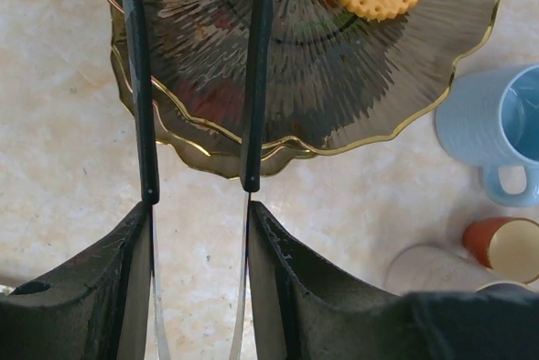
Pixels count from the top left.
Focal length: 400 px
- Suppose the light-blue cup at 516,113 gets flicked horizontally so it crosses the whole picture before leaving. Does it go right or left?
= left
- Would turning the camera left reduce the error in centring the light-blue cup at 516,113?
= no
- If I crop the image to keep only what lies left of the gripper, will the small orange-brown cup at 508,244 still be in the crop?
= no
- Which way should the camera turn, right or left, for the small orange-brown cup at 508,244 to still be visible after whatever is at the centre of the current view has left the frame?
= right
